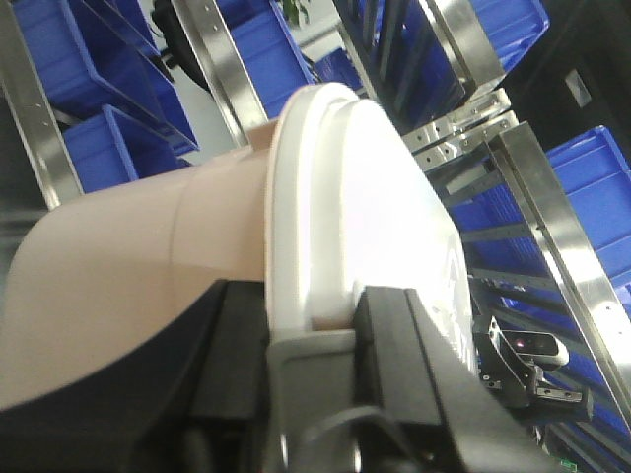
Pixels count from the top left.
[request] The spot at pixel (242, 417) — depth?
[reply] approximately 71 millimetres
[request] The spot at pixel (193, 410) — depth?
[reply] approximately 70 millimetres
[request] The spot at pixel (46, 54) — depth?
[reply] approximately 1331 millimetres
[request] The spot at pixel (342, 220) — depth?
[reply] approximately 108 millimetres
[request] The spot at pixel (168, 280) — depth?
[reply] approximately 138 millimetres
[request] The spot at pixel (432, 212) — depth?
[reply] approximately 214 millimetres
